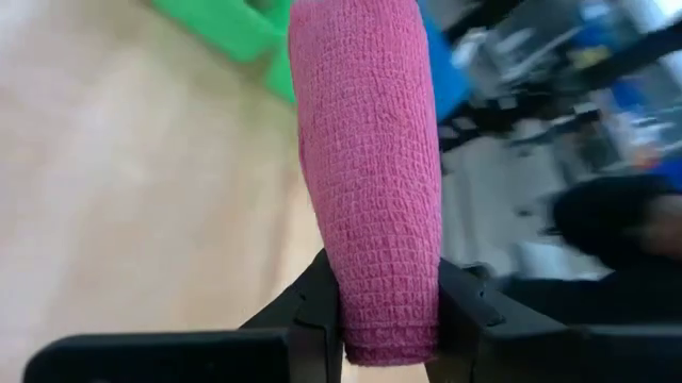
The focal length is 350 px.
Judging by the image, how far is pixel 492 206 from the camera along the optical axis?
2462 millimetres

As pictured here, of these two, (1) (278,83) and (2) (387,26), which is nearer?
(2) (387,26)

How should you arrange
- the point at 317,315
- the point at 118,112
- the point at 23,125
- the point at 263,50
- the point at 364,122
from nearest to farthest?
the point at 317,315 → the point at 364,122 → the point at 23,125 → the point at 118,112 → the point at 263,50

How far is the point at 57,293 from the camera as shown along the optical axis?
16.8cm

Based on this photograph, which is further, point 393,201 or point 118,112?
point 118,112

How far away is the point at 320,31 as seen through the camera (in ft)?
0.315

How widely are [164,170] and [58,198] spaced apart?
2.33 inches

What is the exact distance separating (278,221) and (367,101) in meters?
0.203

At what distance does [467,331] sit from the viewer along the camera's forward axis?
0.205ft

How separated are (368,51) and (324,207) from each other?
0.137ft

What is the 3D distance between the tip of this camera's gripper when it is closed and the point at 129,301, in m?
0.154

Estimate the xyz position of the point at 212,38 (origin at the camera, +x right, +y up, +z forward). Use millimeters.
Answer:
(-111, 133, 291)

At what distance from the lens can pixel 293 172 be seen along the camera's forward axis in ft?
1.004

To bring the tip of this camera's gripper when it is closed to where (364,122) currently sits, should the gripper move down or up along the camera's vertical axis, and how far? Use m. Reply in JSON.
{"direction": "up", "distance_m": 0.037}

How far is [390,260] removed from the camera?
0.078 meters

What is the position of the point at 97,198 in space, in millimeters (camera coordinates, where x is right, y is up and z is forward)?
(-140, -2, 194)

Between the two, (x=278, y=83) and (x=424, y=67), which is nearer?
(x=424, y=67)

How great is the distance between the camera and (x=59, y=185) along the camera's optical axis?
0.184 metres

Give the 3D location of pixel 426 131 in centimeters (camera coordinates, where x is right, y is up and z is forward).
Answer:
(2.1, 1.7, 8.9)

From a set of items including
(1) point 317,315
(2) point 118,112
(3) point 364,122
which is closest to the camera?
(1) point 317,315

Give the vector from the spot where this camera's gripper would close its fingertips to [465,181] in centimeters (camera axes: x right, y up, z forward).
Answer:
(88.2, 12.2, 242.3)

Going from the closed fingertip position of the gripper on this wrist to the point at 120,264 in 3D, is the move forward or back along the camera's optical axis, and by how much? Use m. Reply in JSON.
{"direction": "forward", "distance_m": 0.081}

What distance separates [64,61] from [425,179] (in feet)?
0.784

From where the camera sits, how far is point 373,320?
7.6 centimetres

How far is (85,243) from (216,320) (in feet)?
0.281

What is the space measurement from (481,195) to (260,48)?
2.448m

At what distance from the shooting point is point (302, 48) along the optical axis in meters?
0.100
